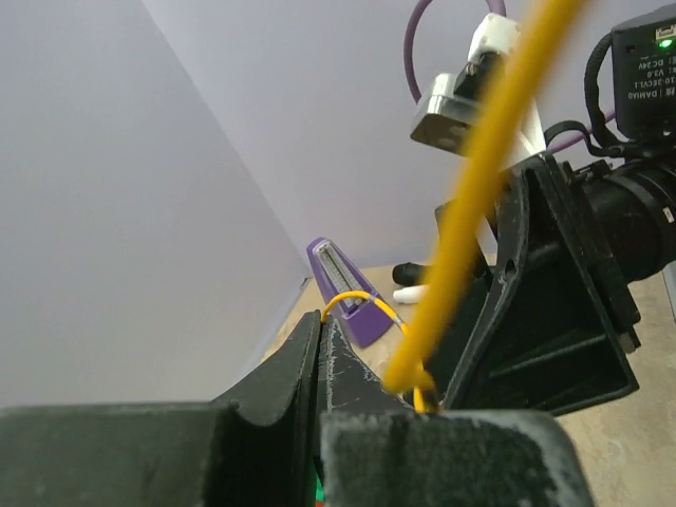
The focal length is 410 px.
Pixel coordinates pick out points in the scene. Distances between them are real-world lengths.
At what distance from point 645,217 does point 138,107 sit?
80.8cm

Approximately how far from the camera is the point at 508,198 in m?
0.167

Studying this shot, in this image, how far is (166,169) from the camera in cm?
78.1

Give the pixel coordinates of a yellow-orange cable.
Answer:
(386, 308)

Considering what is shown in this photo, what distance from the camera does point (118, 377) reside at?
2.164 ft

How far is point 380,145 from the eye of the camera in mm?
787

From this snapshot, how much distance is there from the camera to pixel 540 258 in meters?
0.164

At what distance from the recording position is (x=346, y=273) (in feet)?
2.390

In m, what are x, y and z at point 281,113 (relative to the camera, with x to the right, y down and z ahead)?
(-0.128, -0.289, 0.829)

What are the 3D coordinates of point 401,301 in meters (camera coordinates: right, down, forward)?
(0.110, 0.086, 0.795)

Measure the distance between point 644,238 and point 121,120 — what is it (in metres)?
0.789

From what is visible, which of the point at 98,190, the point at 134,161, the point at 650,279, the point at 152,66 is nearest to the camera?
the point at 650,279

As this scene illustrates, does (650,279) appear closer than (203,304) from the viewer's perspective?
Yes

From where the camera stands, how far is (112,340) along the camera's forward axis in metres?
0.660

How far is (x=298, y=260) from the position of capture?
1063 mm

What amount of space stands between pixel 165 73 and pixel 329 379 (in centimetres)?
88.9

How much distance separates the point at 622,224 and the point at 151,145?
0.779 m

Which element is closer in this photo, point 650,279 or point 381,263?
point 650,279
